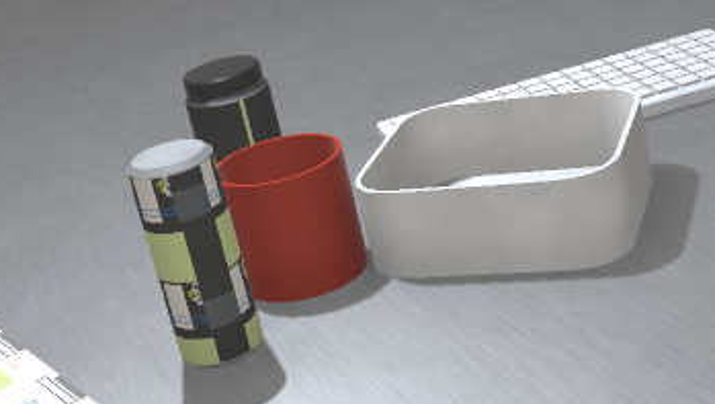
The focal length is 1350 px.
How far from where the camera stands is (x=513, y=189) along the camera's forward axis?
835 millimetres

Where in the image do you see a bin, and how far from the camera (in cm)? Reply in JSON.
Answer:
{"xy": [517, 210], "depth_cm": 84.0}

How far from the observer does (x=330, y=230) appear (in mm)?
881

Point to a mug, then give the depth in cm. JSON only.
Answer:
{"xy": [293, 216], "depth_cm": 86.7}

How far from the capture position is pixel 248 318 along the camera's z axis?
82.4 centimetres

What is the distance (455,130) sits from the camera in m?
1.004

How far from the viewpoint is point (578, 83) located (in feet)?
3.662

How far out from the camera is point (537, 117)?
98.0 centimetres

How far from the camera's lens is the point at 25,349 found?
0.909 meters

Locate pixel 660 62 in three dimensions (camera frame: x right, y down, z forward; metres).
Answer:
(0.246, -0.114, 1.118)

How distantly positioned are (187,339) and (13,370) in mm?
142

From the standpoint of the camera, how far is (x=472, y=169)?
3.325 feet

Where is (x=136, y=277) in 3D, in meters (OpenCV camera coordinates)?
(-0.162, 0.056, 0.983)

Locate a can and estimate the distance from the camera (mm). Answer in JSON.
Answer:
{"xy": [195, 253], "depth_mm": 793}
